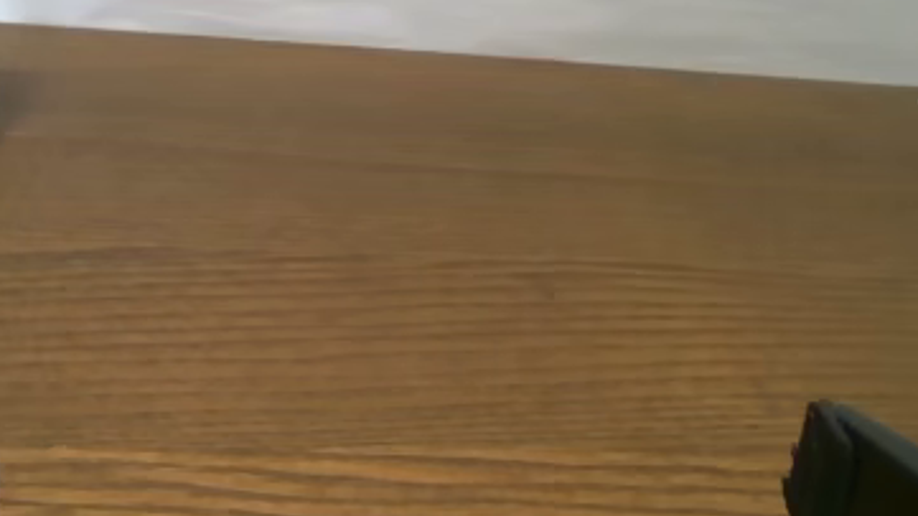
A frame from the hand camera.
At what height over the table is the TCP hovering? 6.7 inches
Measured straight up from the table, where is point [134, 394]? 0.0 inches
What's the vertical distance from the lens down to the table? 9.8 inches
